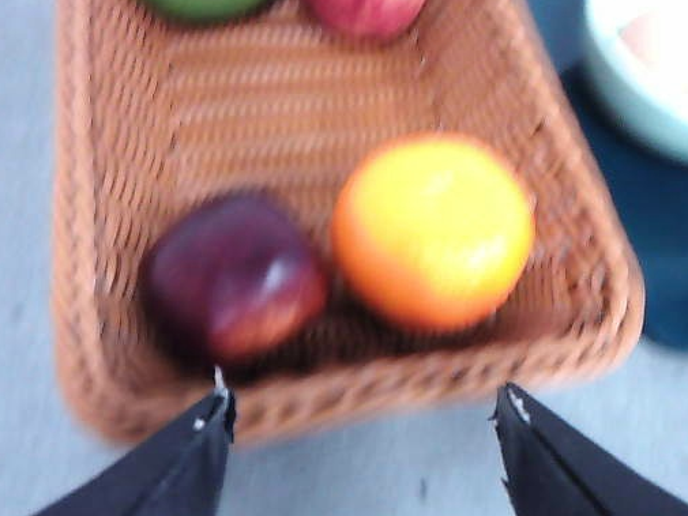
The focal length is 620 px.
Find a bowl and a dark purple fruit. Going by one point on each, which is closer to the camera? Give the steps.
Bowl: pixel (685, 8), depth ≈ 35.0 cm
Dark purple fruit: pixel (235, 278), depth ≈ 20.4 cm
Comparison: 20.4 < 35.0
Closer to the camera: dark purple fruit
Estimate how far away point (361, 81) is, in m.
0.322
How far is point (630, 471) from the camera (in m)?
0.093
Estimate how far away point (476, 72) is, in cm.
29.1
